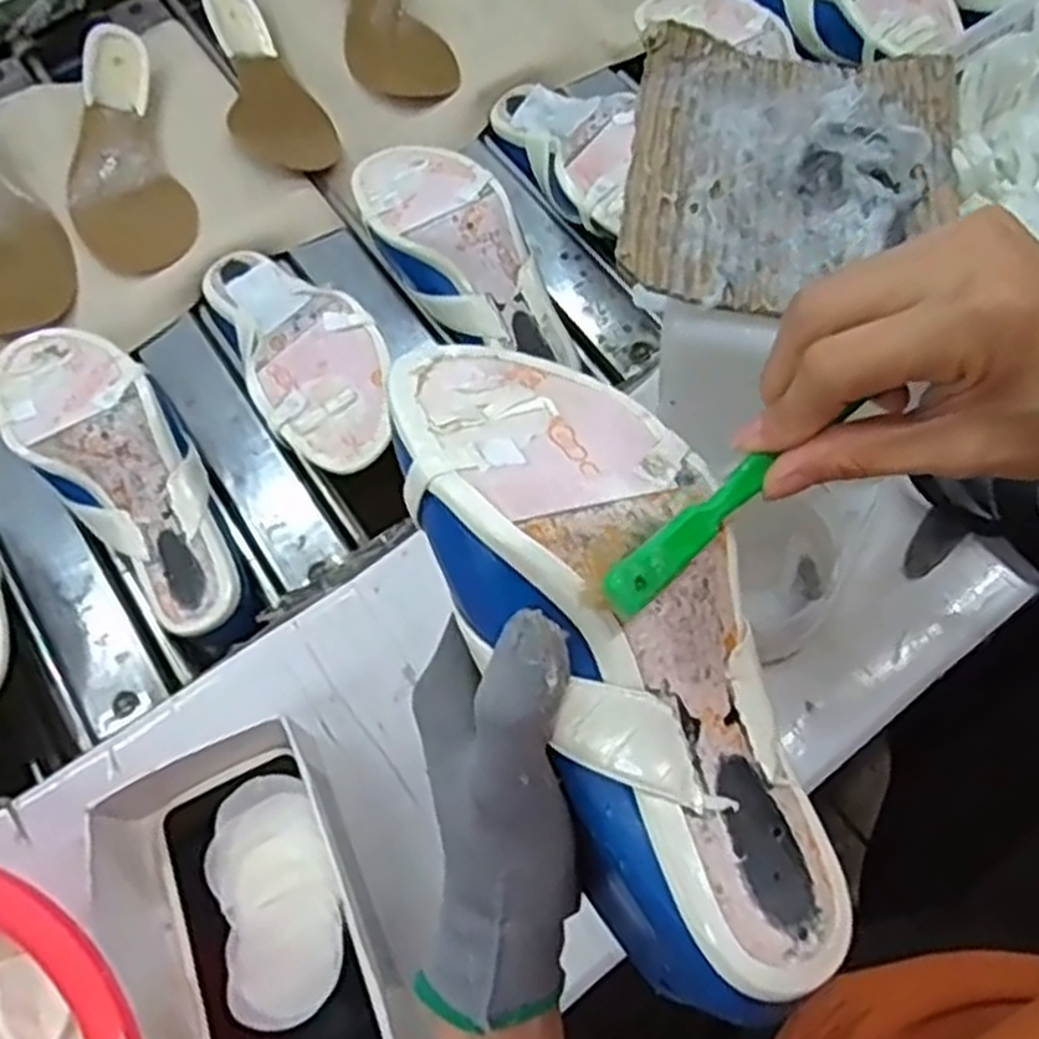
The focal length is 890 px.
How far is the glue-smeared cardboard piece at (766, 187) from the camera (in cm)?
41.7
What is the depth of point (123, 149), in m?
0.68
